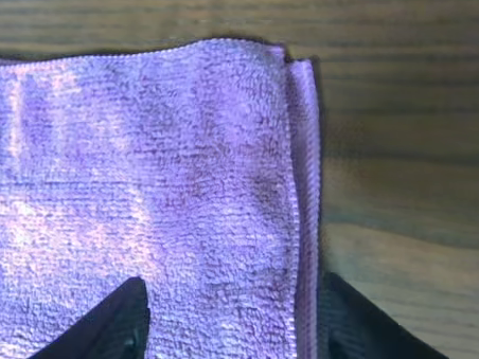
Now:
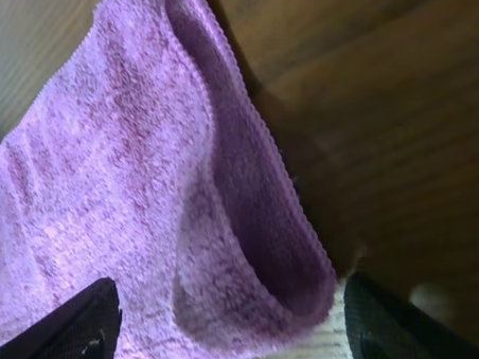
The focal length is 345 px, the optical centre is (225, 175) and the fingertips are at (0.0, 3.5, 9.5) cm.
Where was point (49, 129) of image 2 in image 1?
[70, 110]
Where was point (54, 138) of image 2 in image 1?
[73, 122]
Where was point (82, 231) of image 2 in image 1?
[70, 228]
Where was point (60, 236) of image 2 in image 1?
[36, 218]
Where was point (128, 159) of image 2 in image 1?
[177, 211]
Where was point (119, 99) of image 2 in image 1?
[196, 160]
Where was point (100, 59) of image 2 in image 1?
[189, 106]
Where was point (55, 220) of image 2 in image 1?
[36, 202]
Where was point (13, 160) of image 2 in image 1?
out of view
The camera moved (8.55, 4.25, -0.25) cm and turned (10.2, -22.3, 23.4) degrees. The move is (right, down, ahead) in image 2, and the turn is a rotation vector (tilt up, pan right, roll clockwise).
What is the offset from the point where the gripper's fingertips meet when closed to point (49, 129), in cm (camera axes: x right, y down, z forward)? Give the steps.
Match in image 1: (70, 110)
Lens distortion: small
Without the rotation = (70, 110) rotated by (-10.2, 22.3, -23.4) degrees = (211, 209)
Shift in x = 211 - 49 = 162 px
Pixels from centre = 211 - 225 = -14 px
Depth = (focal length × move right - pixels from centre × move ahead) / shift = (345 × 8.55 - (-14) × (-0.25)) / 162 = (2949.75 - 3.5) / 162 = 2946.25 / 162 = 18.2 cm
Right of the camera = (x - centre x) × depth / focal length = (49 - 225) × 18.2 / 345 = -9.3 cm
Down from the camera = (y - centre y) × depth / focal length = (129 - 175) × 18.2 / 345 = -2.4 cm
Offset = (right, down, depth) - fingertips = (-9.3, -2.4, 18.2) - (0.0, 3.5, 9.5) = (-9.3, -5.9, 8.7) cm
Between the fingers? no
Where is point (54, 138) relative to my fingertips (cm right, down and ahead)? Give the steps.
Match in image 1: (73, 122)
Lens distortion: small
Without the rotation = (73, 122) rotated by (-10.2, 22.3, -23.4) degrees = (217, 218)
Shift in x = 217 - 54 = 163 px
Pixels from centre = 217 - 225 = -8 px
Depth = (focal length × move right - pixels from centre × move ahead) / shift = (345 × 8.55 - (-8) × (-0.25)) / 163 = (2949.75 - 2) / 163 = 2947.75 / 163 = 18.1 cm
Right of the camera = (x - centre x) × depth / focal length = (54 - 225) × 18.1 / 345 = -9.0 cm
Down from the camera = (y - centre y) × depth / focal length = (138 - 175) × 18.1 / 345 = -1.9 cm
Offset = (right, down, depth) - fingertips = (-9.0, -1.9, 18.1) - (0.0, 3.5, 9.5) = (-9.0, -5.4, 8.6) cm
Between the fingers? no
